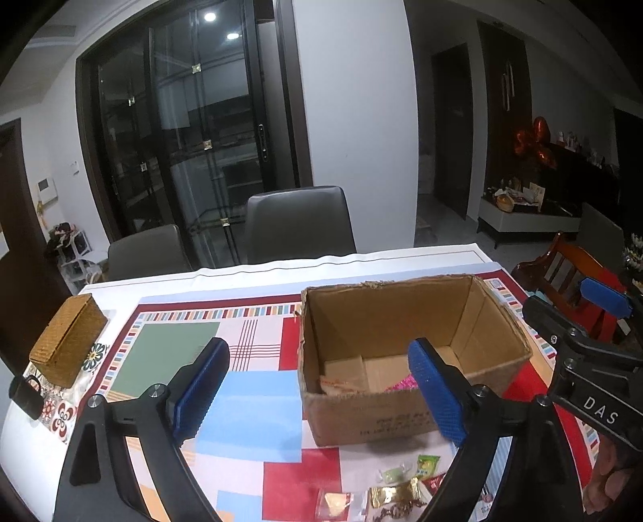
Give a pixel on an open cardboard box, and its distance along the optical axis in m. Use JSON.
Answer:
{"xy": [361, 418], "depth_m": 0.194}

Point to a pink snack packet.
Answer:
(402, 384)

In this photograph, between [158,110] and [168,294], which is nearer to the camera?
[168,294]

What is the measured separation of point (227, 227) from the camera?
1.480m

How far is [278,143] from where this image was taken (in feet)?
3.928

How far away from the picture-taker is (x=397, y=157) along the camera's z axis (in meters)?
1.161

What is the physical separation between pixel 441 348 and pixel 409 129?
3.810 feet

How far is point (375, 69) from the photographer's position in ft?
2.912

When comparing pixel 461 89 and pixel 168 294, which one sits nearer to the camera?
pixel 168 294

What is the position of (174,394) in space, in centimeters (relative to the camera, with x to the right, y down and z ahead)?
(-4.9, 4.2, 6.7)

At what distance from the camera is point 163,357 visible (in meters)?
0.392

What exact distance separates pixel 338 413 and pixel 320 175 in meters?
1.205

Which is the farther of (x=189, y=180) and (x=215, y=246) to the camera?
(x=215, y=246)

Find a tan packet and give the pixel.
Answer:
(342, 383)

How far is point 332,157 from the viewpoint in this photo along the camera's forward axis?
1.162 m

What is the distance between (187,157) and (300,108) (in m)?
0.726

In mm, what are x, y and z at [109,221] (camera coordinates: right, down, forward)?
(-1523, -373, 1294)

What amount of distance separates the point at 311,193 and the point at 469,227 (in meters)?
2.199

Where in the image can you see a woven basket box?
[66, 341]

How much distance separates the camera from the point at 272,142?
119.4 centimetres

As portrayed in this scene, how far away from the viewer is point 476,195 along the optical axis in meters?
2.111
